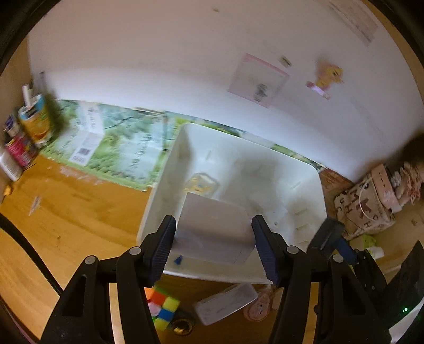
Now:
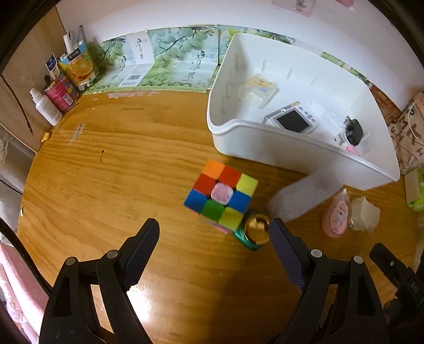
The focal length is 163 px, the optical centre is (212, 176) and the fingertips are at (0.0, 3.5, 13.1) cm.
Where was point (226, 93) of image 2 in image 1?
[164, 198]
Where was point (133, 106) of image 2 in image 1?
[81, 194]
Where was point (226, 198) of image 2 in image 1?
[157, 312]
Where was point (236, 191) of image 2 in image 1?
[162, 309]
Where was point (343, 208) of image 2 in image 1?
[264, 301]
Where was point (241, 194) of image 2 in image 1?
[166, 311]
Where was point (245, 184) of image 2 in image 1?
[169, 304]
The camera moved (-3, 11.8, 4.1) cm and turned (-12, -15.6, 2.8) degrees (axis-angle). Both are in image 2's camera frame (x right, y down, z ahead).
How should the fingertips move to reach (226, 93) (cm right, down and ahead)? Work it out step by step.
Same point in image 1: (164, 198)
Lens distortion: too large to triangulate
Depth by eye ≈ 24.4 cm
Right of the camera ≈ 2.5 cm
Down from the camera ≈ -13.8 cm
Offset = (right, down, depth) - fingertips = (2.5, -13.8, 24.4) - (0.0, 3.5, 13.1) = (2.5, -17.3, 11.3) cm
Between the fingers? no
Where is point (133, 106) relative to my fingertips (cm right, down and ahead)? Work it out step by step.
Same point in image 1: (81, 194)
Lens distortion: too large to triangulate
Depth by eye ≈ 25.7 cm
Right of the camera ≈ -14.6 cm
Down from the camera ≈ -13.1 cm
Offset = (right, down, depth) - fingertips = (-14.6, -13.1, 25.7) - (0.0, 3.5, 13.1) = (-14.6, -16.6, 12.6) cm
Between the fingers? no
